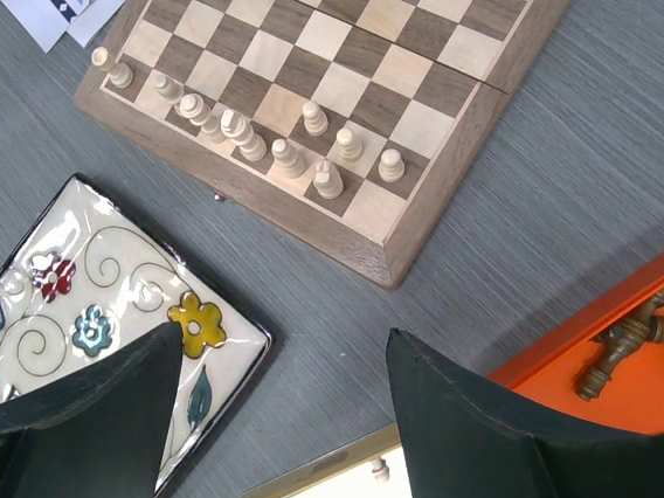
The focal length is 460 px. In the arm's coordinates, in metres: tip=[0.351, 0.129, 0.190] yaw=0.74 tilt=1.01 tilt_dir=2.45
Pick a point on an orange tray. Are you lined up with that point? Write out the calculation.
Orange tray: at (642, 415)
Where the gripper would land if lowered vertically: (339, 335)
Offset right in the picture ≈ 0.183 m
Offset up in the picture ≈ -0.046 m
Picture right, in the arm's axes = (cos(yaw), sin(yaw)) = (cos(0.74), sin(0.74)) = (0.738, 0.674)
Picture up, in the arm's axes = (-sin(yaw), cos(yaw)) = (-0.674, 0.738)
Move = offset right · picture right + offset up · picture up = 0.183 · (0.738, 0.674) + (-0.046) · (-0.674, 0.738) = (0.166, 0.089) m
Goal = tip + move = (0.351, 0.129) + (0.166, 0.089) = (0.517, 0.218) m
Distance to move = √(0.166² + 0.089²) = 0.188 m
Lined up (within 0.02 m)? 0.188 ≥ 0.02, so no
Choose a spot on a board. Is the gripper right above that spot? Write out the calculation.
Board: at (421, 75)
Where the gripper would land if lowered vertically: (339, 335)
Offset right in the picture ≈ 0.057 m
Offset up in the picture ≈ 0.169 m
Picture right, in the arm's axes = (cos(yaw), sin(yaw)) = (cos(0.74), sin(0.74)) = (0.738, 0.674)
Picture up, in the arm's axes = (-sin(yaw), cos(yaw)) = (-0.674, 0.738)
Move = offset right · picture right + offset up · picture up = 0.057 · (0.738, 0.674) + 0.169 · (-0.674, 0.738) = (-0.072, 0.163) m
Goal = tip + move = (0.351, 0.129) + (-0.072, 0.163) = (0.279, 0.292) m
Distance to move = √((-0.072)² + 0.163²) = 0.178 m
Lined up (within 0.02 m)? 0.178 ≥ 0.02, so no
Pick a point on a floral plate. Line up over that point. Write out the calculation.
Floral plate: at (88, 281)
Where the gripper would land if lowered vertically: (339, 335)
Offset right in the picture ≈ -0.194 m
Offset up in the picture ≈ 0.040 m
Picture right, in the arm's axes = (cos(yaw), sin(yaw)) = (cos(0.74), sin(0.74)) = (0.738, 0.674)
Picture up, in the arm's axes = (-sin(yaw), cos(yaw)) = (-0.674, 0.738)
Move = offset right · picture right + offset up · picture up = -0.194 · (0.738, 0.674) + 0.040 · (-0.674, 0.738) = (-0.170, -0.101) m
Goal = tip + move = (0.351, 0.129) + (-0.170, -0.101) = (0.181, 0.028) m
Distance to move = √((-0.170)² + (-0.101)²) = 0.198 m
Lined up to begin with (within 0.02 m)? 0.198 ≥ 0.02, so no
